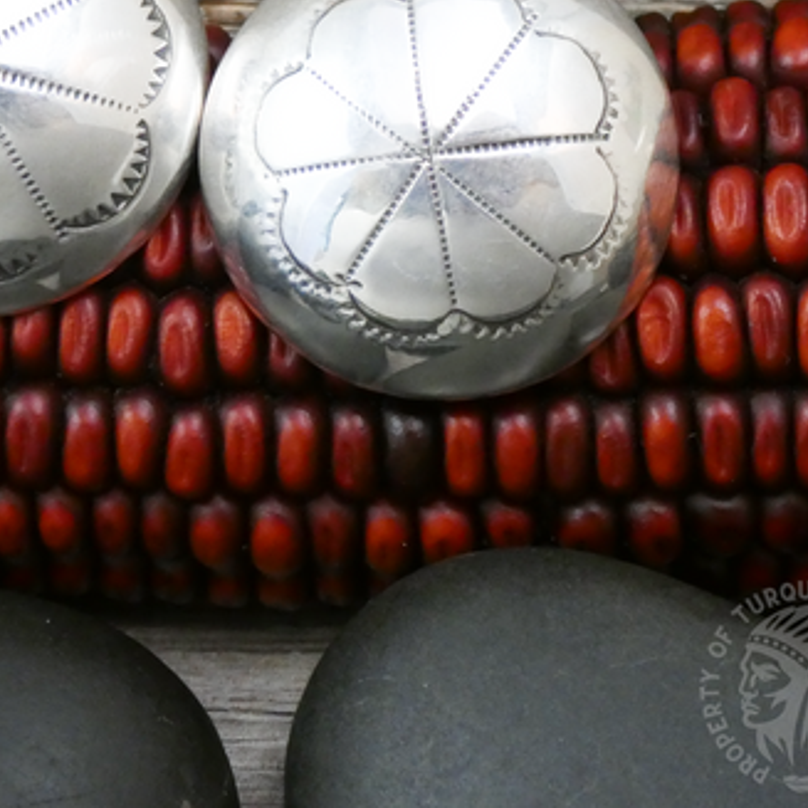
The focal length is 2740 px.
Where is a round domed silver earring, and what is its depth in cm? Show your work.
Position in the image: (438, 161)
Opposite edges: (221, 72), (660, 255)
Size in the image = √((660 − 221)² + (255 − 72)²) = 476 px
True size ≈ 3.0 cm
Distance = focal length × true size / size in the image = 2740 × 3.0 / 476 = 17.3 cm
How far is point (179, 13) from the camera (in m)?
0.18
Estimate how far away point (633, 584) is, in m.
0.17
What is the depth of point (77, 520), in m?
0.18
